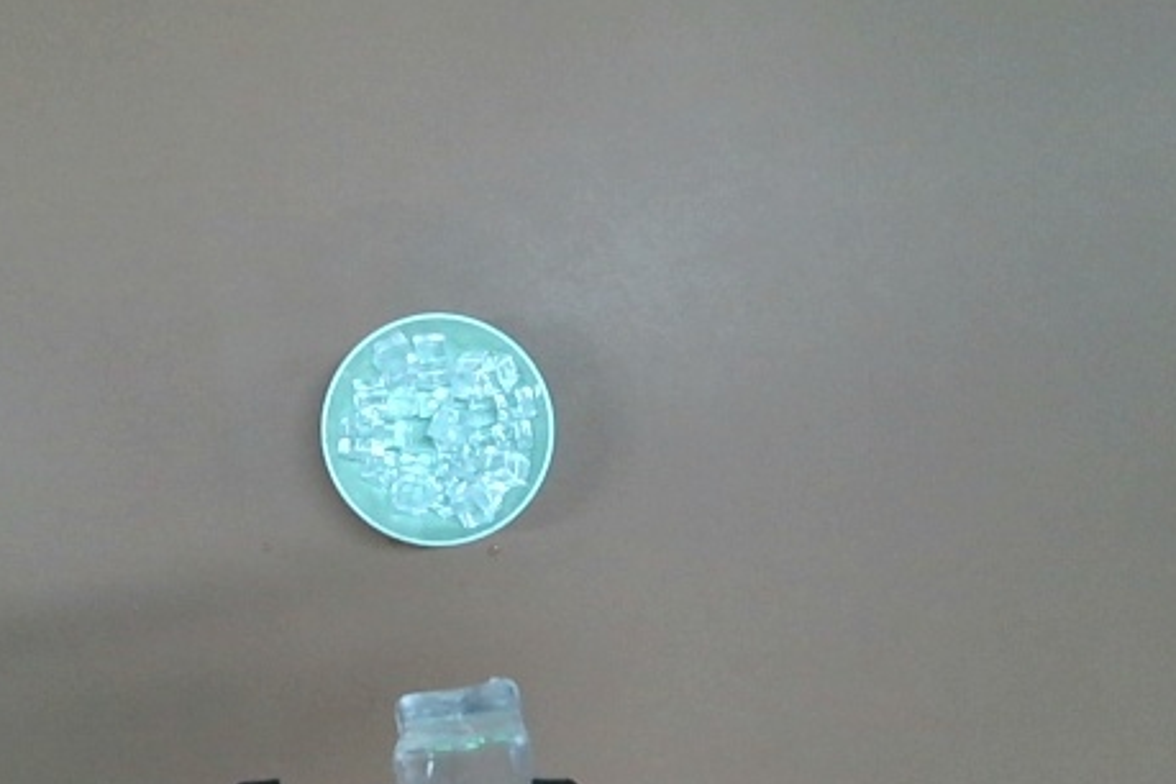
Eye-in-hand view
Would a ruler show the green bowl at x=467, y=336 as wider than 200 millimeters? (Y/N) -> N
